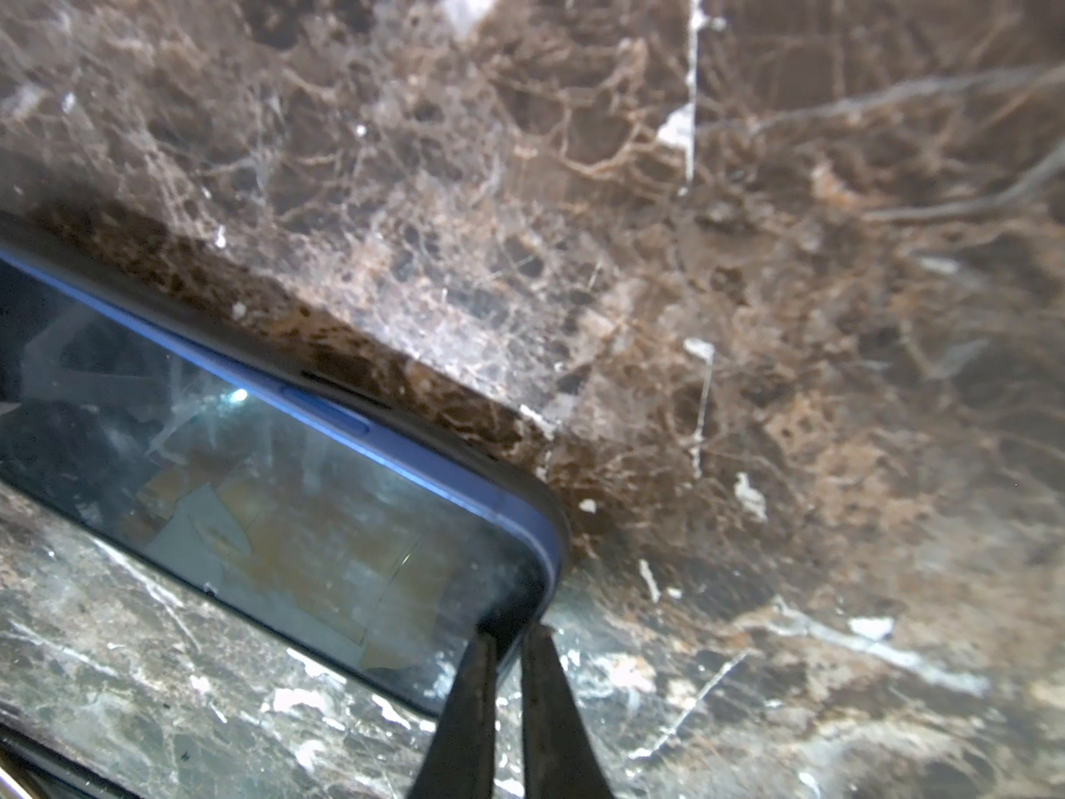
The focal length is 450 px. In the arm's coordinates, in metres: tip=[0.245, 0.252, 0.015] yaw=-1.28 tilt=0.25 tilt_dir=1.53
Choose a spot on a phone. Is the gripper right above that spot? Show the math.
Phone: pixel (258, 470)
Where the gripper would land: (518, 603)
Gap right in the picture ≈ -0.057 m
Gap up in the picture ≈ 0.031 m
Picture right, in the arm's axes = (cos(yaw), sin(yaw)) = (cos(-1.28), sin(-1.28)) = (0.287, -0.958)
Picture up, in the arm's axes = (-sin(yaw), cos(yaw)) = (0.958, 0.287)
Move = gap right * picture right + gap up * picture up = -0.057 * (0.287, -0.958) + 0.031 * (0.958, 0.287) = (0.013, 0.064) m
Goal = tip + move = (0.245, 0.252) + (0.013, 0.064) = (0.258, 0.316) m
Length of the move = sqrt(0.013^2 + 0.064^2) = 0.065 m
Lined up (within 0.02 m)? 0.065 >= 0.02, so no
